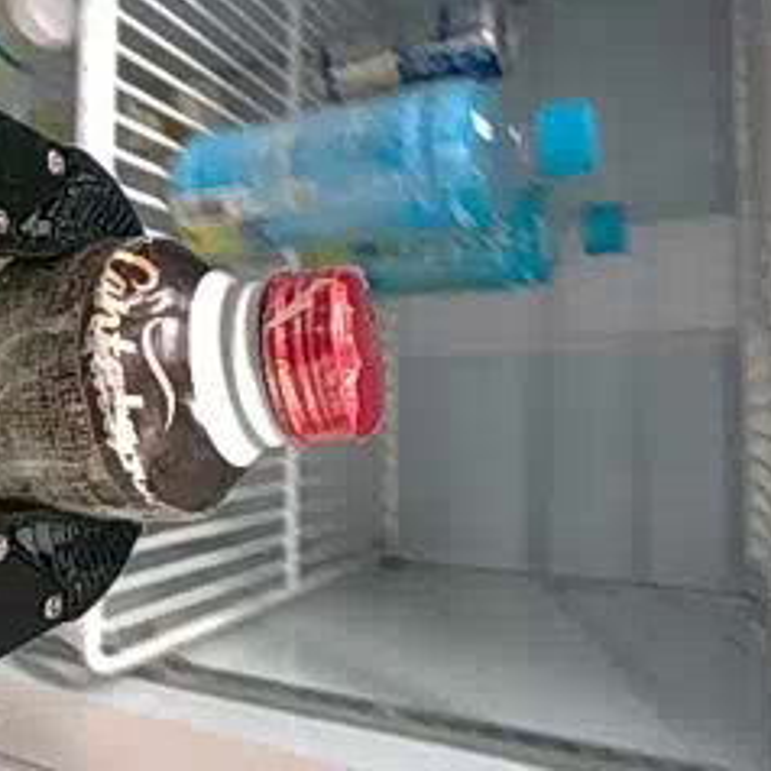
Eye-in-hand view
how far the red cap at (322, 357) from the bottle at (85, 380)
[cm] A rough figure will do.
5 centimetres
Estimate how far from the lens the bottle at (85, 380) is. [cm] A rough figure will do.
13 centimetres
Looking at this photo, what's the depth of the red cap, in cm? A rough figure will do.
14 centimetres
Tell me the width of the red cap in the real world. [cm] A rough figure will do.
2 centimetres
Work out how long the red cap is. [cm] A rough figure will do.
4 centimetres
